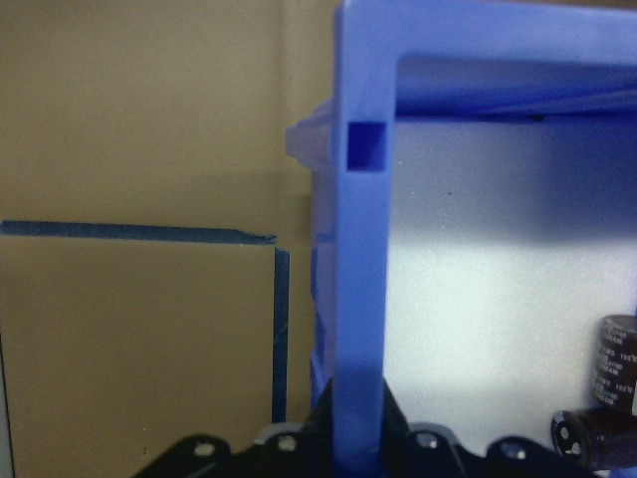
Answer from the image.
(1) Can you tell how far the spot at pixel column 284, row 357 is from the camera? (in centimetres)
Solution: About 32.1 centimetres
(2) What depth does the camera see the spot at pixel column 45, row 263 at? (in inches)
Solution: About 11.8 inches
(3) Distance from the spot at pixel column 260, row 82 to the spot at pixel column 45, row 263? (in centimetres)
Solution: About 18.3 centimetres
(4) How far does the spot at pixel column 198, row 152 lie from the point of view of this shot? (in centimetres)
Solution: About 29.3 centimetres
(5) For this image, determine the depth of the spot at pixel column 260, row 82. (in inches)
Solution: About 11.3 inches
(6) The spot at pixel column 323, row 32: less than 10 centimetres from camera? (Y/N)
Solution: N
